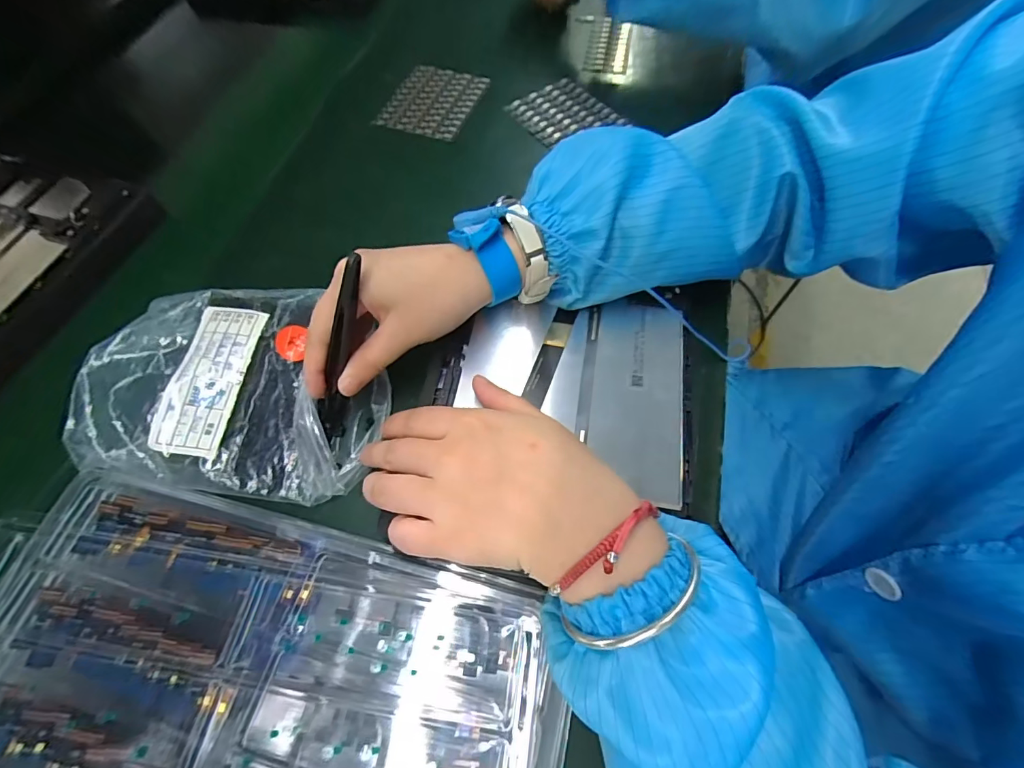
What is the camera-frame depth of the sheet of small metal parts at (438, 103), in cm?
42.8
